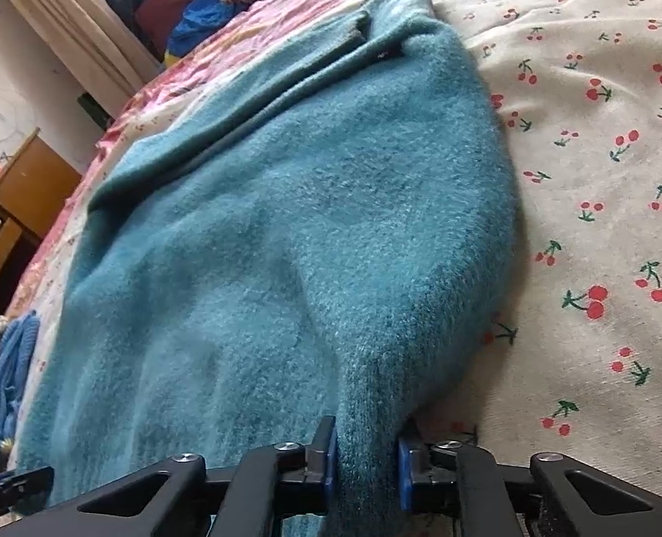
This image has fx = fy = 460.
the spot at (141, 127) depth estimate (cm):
69.7
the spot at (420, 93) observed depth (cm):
25.7
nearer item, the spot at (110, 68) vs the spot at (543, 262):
spot at (543, 262)
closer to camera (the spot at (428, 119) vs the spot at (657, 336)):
spot at (657, 336)
